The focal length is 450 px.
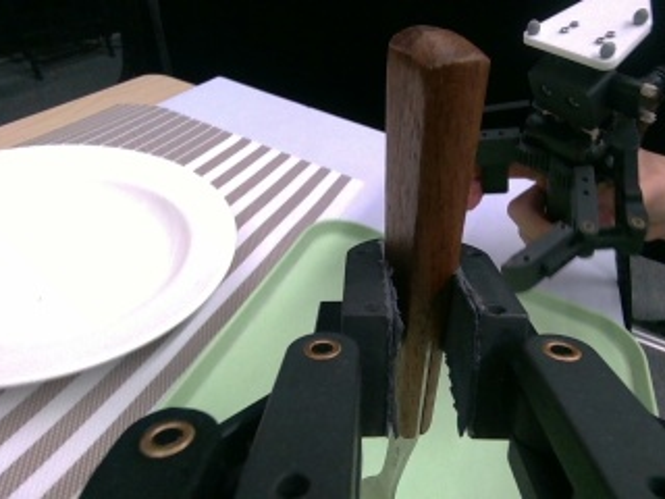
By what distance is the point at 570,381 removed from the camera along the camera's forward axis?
6.0 centimetres

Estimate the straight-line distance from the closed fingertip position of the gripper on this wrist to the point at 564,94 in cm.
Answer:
18.4

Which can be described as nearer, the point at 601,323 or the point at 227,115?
the point at 601,323

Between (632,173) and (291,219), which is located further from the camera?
(291,219)

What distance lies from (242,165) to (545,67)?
0.284 metres

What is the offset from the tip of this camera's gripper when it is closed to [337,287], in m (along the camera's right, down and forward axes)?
(-0.016, 0.020, 0.214)

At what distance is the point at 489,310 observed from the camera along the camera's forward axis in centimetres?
7.6

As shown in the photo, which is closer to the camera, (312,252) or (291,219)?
(312,252)

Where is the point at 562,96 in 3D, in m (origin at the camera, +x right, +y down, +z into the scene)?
(0.125, -0.083, 0.234)

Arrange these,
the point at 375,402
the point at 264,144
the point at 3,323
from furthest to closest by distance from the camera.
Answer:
the point at 264,144 → the point at 3,323 → the point at 375,402

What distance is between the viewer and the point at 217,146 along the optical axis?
18.00 inches

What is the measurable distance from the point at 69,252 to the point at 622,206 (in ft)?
1.097

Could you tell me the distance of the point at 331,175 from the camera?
0.443m

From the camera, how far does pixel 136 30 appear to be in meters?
1.348

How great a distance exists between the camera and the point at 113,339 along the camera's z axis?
0.238 m

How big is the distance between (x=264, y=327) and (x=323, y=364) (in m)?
0.229

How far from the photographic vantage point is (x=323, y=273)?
0.335m

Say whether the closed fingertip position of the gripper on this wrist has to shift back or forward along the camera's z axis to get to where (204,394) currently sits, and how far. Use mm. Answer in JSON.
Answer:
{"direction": "forward", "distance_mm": 139}

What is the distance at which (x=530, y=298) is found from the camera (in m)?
0.338

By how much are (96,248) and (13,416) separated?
0.119 m

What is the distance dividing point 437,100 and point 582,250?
18.3 centimetres

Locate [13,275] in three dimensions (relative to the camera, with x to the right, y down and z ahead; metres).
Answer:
(-0.193, 0.016, 0.292)

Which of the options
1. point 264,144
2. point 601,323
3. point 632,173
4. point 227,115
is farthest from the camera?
point 227,115

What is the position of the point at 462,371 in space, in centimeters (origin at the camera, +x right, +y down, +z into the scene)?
(2.4, 2.3, 8.3)

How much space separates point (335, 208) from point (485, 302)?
330mm

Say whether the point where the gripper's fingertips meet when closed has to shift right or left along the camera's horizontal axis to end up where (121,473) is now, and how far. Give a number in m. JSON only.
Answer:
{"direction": "left", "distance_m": 0.044}

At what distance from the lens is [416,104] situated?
2.81 inches
